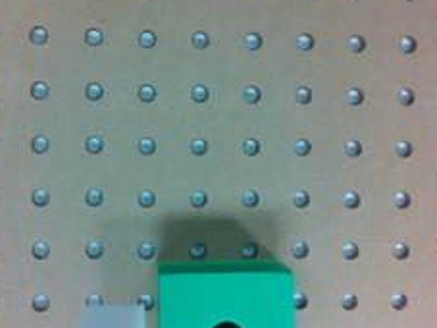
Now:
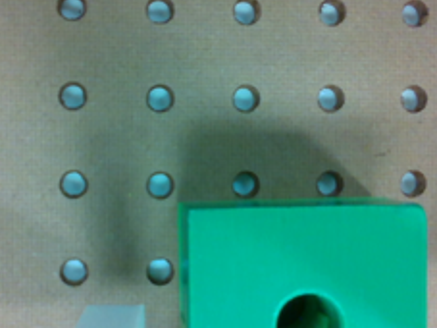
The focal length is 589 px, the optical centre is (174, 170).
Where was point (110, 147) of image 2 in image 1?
[116, 228]
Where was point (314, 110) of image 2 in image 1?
[240, 206]
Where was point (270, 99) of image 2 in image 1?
[213, 199]
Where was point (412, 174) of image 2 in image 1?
[302, 243]
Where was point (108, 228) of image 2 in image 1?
[114, 276]
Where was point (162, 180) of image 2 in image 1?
[148, 247]
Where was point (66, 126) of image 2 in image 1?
[90, 216]
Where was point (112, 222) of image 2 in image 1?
[117, 273]
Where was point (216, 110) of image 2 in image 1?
[180, 206]
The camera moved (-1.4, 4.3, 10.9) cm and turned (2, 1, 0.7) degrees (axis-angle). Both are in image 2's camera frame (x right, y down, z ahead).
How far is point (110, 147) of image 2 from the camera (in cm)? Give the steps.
Match in image 1: (116, 228)
Lens distortion: small
Corrected for the turn = (116, 228) rotated by (-2, -1, -0.7) degrees = (106, 250)
Parallax in y = 250 − 147 = 103 px
Pixels from centre = 250 − 170 = 80 px
Depth = (focal length × move down − pixels from centre × move ahead) / parallax = (589 × 4.3 − 80 × 10.9) / 103 = (2532.7 − 872) / 103 = 1660.7 / 103 = 16.1 cm
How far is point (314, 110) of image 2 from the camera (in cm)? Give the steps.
Match in image 1: (240, 206)
Lens distortion: small
Corrected for the turn = (240, 206) rotated by (-2, -1, -0.7) degrees = (230, 226)
Parallax in y = 226 − 110 = 116 px
Pixels from centre = 226 − 170 = 56 px
Depth = (focal length × move down − pixels from centre × move ahead) / parallax = (589 × 4.3 − 56 × 10.9) / 116 = (2532.7 − 610.4) / 116 = 1922.3 / 116 = 16.6 cm
